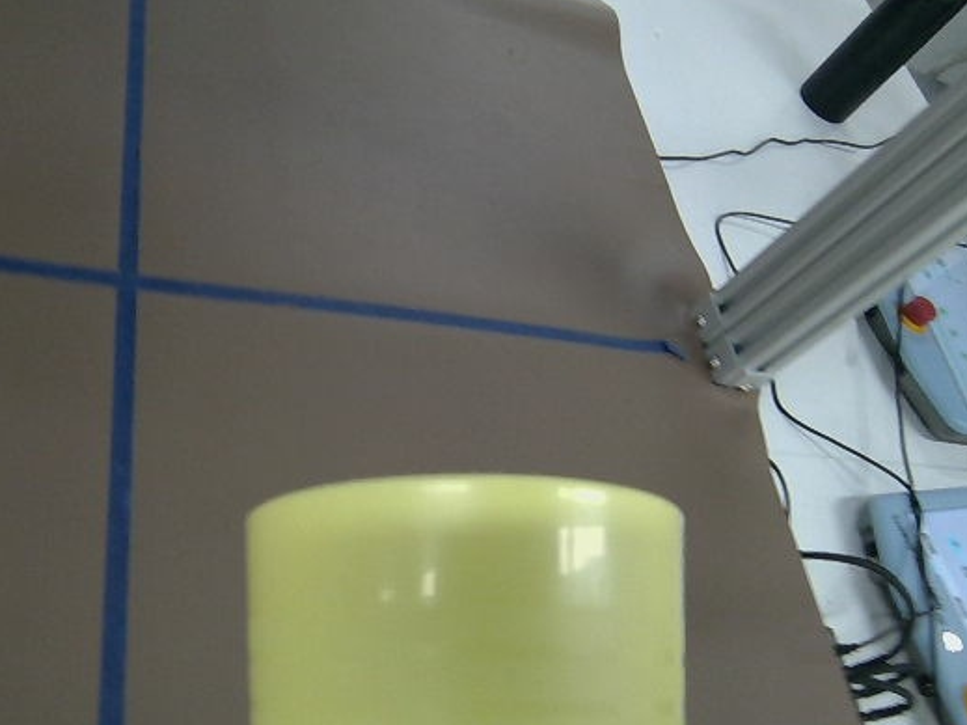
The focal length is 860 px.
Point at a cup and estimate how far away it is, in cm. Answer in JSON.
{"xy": [466, 671], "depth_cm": 9.1}
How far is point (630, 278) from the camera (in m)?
0.589
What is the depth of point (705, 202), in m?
0.871
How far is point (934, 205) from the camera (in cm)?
43.9
